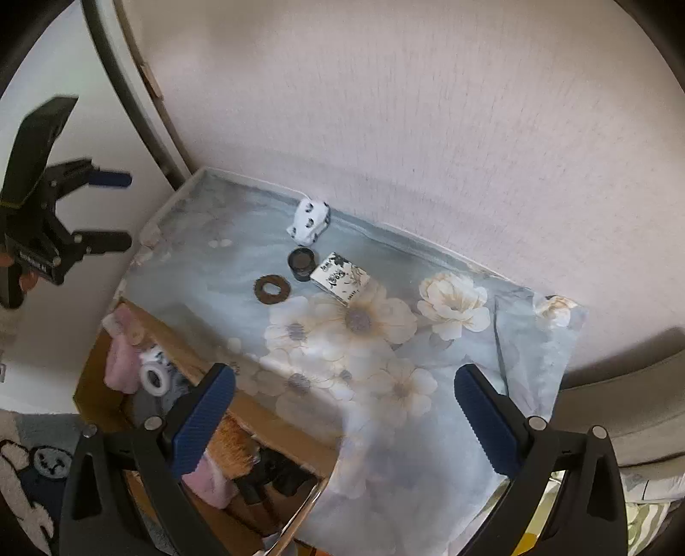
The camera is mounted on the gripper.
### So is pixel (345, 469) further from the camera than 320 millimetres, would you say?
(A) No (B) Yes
A

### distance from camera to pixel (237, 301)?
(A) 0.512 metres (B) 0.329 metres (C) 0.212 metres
B

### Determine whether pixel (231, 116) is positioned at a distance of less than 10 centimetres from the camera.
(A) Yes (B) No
B

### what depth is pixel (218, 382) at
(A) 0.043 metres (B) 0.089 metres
B

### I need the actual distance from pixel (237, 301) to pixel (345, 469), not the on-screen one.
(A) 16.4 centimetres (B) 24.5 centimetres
B

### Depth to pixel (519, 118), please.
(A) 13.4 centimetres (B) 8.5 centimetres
A

